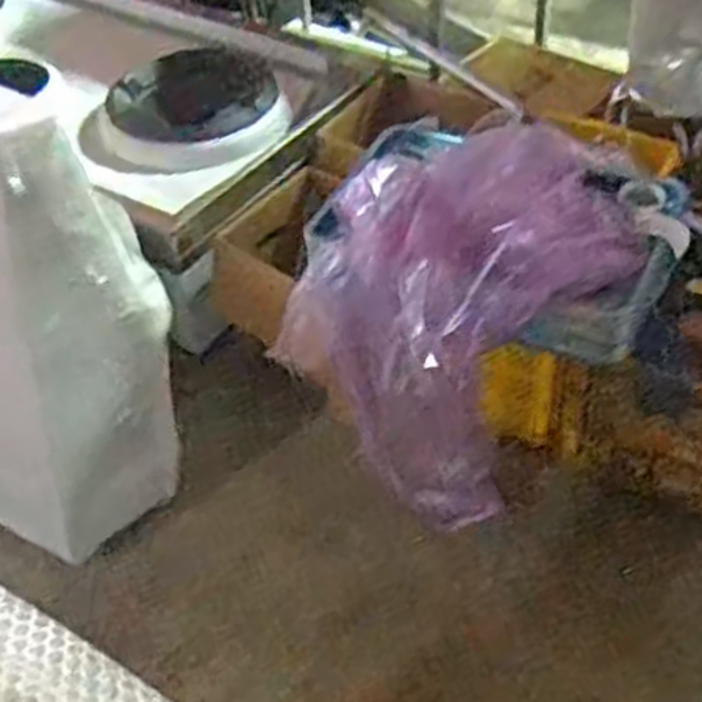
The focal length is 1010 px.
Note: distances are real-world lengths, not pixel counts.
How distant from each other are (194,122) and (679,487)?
1260 millimetres

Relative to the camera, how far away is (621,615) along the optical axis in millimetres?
1636

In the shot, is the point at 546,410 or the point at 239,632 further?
the point at 546,410

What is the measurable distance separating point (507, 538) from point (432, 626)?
19.8 centimetres

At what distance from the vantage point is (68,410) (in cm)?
157.9

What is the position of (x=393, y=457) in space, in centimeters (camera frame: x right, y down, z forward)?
(7.3, 18.3, 171.6)

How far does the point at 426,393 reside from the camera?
64.62 inches

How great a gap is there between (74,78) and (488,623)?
1562 mm

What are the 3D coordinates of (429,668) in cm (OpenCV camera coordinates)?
(13.1, 53.3, 164.6)

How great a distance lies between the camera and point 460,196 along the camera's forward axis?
174.7cm

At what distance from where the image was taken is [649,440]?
69.93 inches

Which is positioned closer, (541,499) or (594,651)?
(594,651)

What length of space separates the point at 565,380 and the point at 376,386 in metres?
0.367

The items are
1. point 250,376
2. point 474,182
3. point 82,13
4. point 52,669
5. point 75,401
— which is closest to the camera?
point 52,669

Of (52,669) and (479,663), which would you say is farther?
(479,663)

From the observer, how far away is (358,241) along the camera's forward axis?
5.502 ft

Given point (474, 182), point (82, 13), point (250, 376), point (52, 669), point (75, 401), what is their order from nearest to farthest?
point (52, 669) → point (75, 401) → point (474, 182) → point (250, 376) → point (82, 13)

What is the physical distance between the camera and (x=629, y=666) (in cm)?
160.0

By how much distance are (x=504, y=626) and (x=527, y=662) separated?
73mm

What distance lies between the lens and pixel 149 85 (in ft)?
7.505

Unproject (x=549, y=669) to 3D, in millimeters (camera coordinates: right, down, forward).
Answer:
(329, 527, 1611)

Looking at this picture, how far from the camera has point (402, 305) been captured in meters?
1.637

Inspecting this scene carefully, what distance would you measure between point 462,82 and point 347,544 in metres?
1.158
